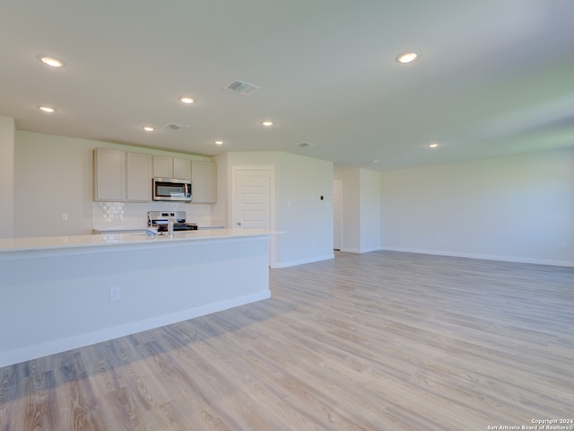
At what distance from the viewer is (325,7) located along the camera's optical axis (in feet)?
5.84

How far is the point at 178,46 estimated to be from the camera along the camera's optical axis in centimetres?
218

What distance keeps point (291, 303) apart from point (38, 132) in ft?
15.3

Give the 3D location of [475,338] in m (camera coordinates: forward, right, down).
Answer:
(2.57, 1.73, 1.12)

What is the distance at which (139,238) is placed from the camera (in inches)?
108

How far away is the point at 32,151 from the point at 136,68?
323 centimetres

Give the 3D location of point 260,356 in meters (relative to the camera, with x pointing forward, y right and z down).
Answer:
(2.27, -0.21, 1.13)

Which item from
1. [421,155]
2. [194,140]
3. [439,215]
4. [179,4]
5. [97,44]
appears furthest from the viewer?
[439,215]

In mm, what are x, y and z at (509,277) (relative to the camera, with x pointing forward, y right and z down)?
(4891, 3884, 1086)

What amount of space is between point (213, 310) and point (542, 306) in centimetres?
393

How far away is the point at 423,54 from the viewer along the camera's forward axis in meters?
2.27

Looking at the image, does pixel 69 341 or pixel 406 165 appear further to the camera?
pixel 406 165

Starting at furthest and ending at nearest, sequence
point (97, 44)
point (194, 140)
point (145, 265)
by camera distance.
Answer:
point (194, 140) → point (145, 265) → point (97, 44)

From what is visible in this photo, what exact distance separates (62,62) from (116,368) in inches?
99.3

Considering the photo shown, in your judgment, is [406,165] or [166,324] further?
[406,165]

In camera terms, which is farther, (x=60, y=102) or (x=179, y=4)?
(x=60, y=102)

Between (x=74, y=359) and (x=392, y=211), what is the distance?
8047mm

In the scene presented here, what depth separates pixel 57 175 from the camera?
4.55 m

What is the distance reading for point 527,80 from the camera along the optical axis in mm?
2742

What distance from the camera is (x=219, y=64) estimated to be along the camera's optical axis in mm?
2438

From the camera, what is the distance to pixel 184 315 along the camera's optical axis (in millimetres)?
3002

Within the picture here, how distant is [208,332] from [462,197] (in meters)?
7.06

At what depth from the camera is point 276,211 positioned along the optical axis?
576 centimetres
